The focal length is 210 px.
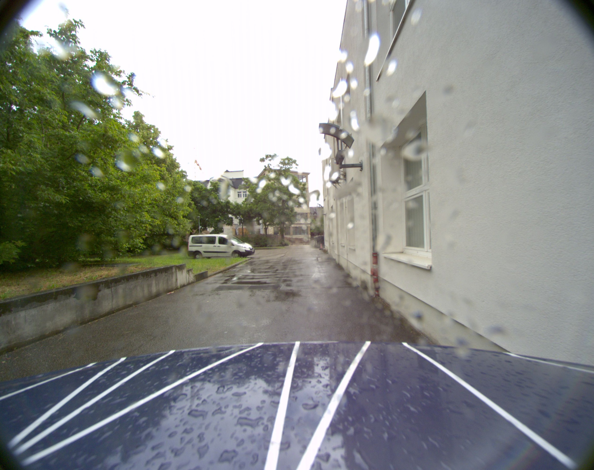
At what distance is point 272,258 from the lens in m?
15.8

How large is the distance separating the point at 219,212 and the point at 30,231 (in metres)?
28.7

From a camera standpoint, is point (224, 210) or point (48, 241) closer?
point (48, 241)

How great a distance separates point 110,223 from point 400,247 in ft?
27.9

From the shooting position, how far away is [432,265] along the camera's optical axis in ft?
8.36

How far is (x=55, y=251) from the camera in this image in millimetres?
6007

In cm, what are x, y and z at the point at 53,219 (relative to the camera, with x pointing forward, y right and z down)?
(556, -652, -46)

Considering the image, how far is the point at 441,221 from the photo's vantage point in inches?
93.3

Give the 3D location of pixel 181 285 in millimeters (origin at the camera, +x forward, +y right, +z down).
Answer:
(6810, -3812, 1580)

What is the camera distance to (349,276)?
7744mm

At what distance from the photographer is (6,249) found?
4.32 meters

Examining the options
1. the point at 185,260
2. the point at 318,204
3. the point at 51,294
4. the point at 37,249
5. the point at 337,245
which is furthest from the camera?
the point at 318,204

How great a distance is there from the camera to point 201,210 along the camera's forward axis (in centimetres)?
3147

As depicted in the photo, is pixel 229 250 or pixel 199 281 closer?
pixel 199 281

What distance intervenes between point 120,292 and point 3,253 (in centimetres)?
233

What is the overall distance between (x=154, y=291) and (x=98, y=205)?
117 inches

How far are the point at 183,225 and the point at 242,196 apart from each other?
149 ft

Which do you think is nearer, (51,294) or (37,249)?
(51,294)

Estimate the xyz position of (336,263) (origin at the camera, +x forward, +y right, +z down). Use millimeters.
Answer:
(10714, 1975, 1360)

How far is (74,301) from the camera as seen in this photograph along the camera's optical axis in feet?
12.3

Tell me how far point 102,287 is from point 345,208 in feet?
23.7

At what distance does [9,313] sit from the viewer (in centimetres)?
297

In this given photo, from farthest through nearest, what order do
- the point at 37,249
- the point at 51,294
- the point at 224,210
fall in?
the point at 224,210, the point at 37,249, the point at 51,294
